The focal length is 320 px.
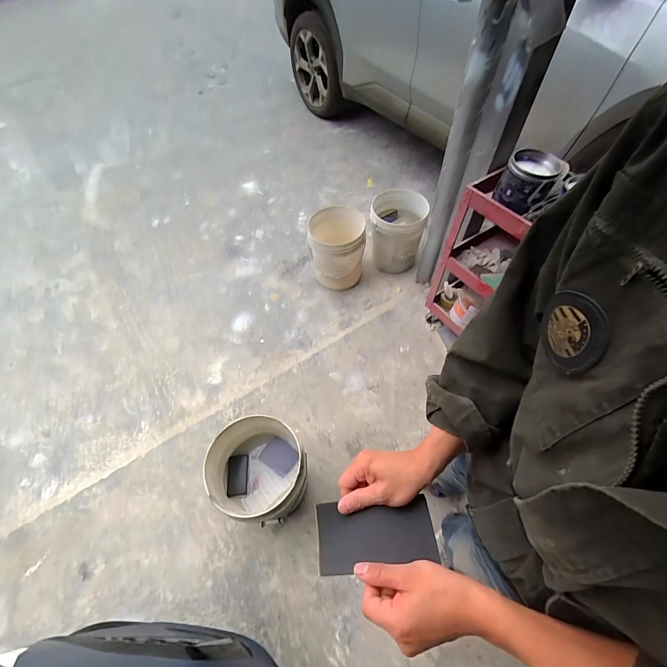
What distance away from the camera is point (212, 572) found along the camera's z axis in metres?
1.120

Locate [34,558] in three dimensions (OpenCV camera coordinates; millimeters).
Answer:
(-1090, 820, 1177)

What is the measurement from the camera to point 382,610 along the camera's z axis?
1.075 feet

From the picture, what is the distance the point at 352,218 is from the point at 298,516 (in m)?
1.335

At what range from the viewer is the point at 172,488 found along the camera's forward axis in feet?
4.159

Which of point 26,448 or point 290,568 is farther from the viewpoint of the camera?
point 26,448

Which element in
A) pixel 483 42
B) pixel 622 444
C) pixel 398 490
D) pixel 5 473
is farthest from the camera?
pixel 5 473

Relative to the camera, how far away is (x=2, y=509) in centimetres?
123.9

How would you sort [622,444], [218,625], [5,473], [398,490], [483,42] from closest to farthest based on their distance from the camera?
[622,444], [398,490], [483,42], [218,625], [5,473]

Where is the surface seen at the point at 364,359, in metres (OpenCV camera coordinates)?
(0.147, 0.123, 1.528)

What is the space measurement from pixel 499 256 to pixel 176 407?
59.69 inches

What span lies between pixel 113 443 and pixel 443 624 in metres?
1.504

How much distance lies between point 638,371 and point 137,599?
1504mm

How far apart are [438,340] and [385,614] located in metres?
1.394

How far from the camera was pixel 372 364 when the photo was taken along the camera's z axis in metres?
1.506

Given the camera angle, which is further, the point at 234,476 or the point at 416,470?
the point at 234,476

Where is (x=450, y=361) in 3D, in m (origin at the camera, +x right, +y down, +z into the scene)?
(0.151, 0.037, 0.419)

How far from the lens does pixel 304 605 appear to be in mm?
1082

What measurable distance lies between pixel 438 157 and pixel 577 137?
830mm

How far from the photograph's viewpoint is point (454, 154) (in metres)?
1.195

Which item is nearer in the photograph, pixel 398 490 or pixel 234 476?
pixel 398 490

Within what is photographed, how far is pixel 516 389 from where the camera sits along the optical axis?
376mm

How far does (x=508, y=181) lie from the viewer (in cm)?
97.4
